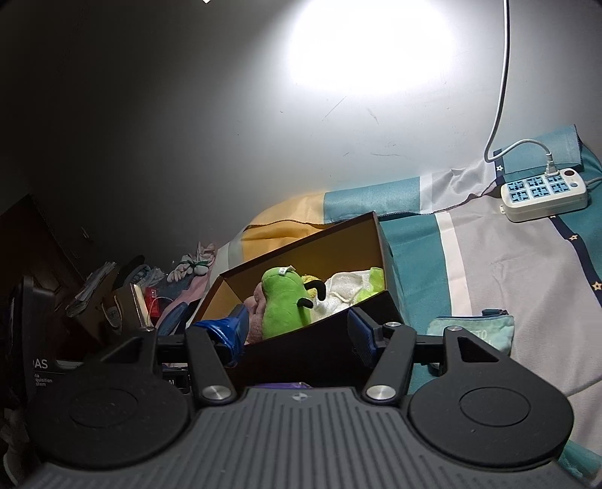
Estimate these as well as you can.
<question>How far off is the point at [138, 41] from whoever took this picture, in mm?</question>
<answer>608</answer>
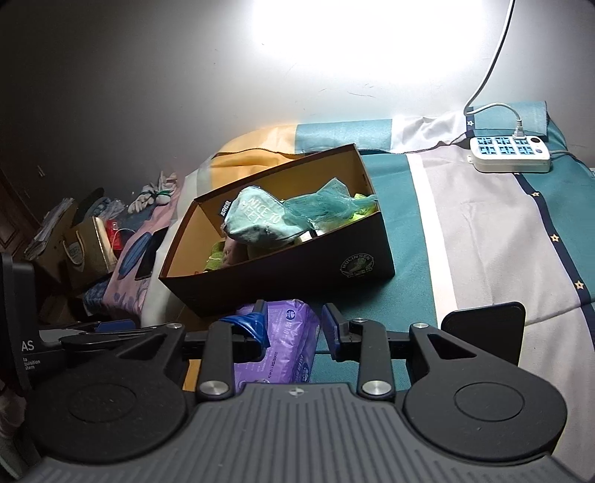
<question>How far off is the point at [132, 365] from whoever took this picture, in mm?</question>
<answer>58</answer>
